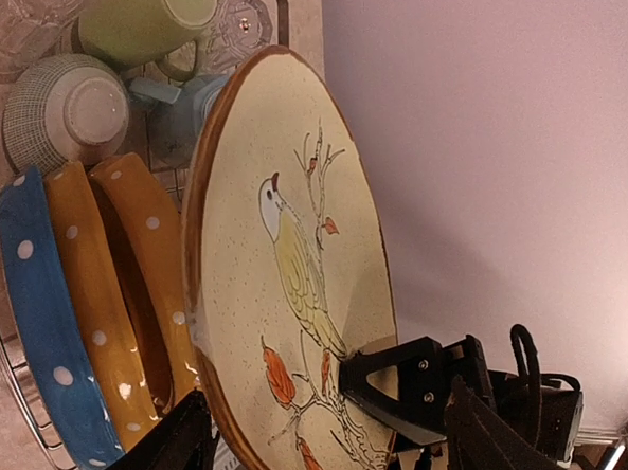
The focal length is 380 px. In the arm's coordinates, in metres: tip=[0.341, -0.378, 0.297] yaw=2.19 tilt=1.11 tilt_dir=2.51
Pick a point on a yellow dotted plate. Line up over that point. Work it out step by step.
Yellow dotted plate: at (106, 330)
Where the gripper would land: (270, 390)
Gap right in the image ≈ -0.007 m
Gap up in the image ≈ 0.002 m
Image right, in the arm's axes = (cos(yaw), sin(yaw)) = (cos(2.19), sin(2.19)) = (-0.580, 0.814)
Image up, in the arm's axes = (-sin(yaw), cos(yaw)) = (-0.814, -0.580)
Move = gap right × image right + gap up × image up = -0.007 × (-0.580, 0.814) + 0.002 × (-0.814, -0.580) = (0.002, -0.007) m
New position = tip + move = (0.341, -0.378) + (0.002, -0.007) = (0.343, -0.385) m
Length of the move = √(0.002² + (-0.007)²) = 0.007 m
Lined up before moving (within 0.02 m)? 0.007 < 0.02, so yes
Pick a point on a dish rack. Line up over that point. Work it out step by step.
Dish rack: at (7, 332)
Where the gripper would land: (270, 390)
Gap right in the image ≈ -0.014 m
Gap up in the image ≈ -0.055 m, after correcting for the viewing angle (in raw pixels, the point is above the landing spot)
Image right, in the arm's axes = (cos(yaw), sin(yaw)) = (cos(2.19), sin(2.19)) = (-0.580, 0.814)
Image up, in the arm's axes = (-sin(yaw), cos(yaw)) = (-0.814, -0.580)
Move = gap right × image right + gap up × image up = -0.014 × (-0.580, 0.814) + (-0.055) × (-0.814, -0.580) = (0.053, 0.021) m
New position = tip + move = (0.341, -0.378) + (0.053, 0.021) = (0.394, -0.357) m
Length of the move = √(0.053² + 0.021²) = 0.057 m
Lined up before moving (within 0.02 m)? 0.057 ≥ 0.02, so no
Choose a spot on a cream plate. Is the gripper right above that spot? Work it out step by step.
Cream plate: at (285, 270)
Where the gripper would land: (270, 390)
Gap right in the image ≈ 0.033 m
Gap up in the image ≈ 0.027 m
Image right, in the arm's axes = (cos(yaw), sin(yaw)) = (cos(2.19), sin(2.19)) = (-0.580, 0.814)
Image up, in the arm's axes = (-sin(yaw), cos(yaw)) = (-0.814, -0.580)
Move = gap right × image right + gap up × image up = 0.033 × (-0.580, 0.814) + 0.027 × (-0.814, -0.580) = (-0.041, 0.011) m
New position = tip + move = (0.341, -0.378) + (-0.041, 0.011) = (0.300, -0.367) m
Length of the move = √((-0.041)² + 0.011²) = 0.042 m
Lined up (within 0.02 m)? 0.042 ≥ 0.02, so no
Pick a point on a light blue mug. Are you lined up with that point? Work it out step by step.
Light blue mug: at (179, 113)
Where the gripper would land: (270, 390)
Gap right in the image ≈ 0.114 m, after correcting for the viewing angle (in raw pixels, the point is left of the landing spot)
Gap up in the image ≈ 0.107 m
Image right, in the arm's axes = (cos(yaw), sin(yaw)) = (cos(2.19), sin(2.19)) = (-0.580, 0.814)
Image up, in the arm's axes = (-sin(yaw), cos(yaw)) = (-0.814, -0.580)
Move = gap right × image right + gap up × image up = 0.114 × (-0.580, 0.814) + 0.107 × (-0.814, -0.580) = (-0.153, 0.031) m
New position = tip + move = (0.341, -0.378) + (-0.153, 0.031) = (0.188, -0.347) m
Length of the move = √((-0.153)² + 0.031²) = 0.156 m
Lined up (within 0.02 m)? 0.156 ≥ 0.02, so no
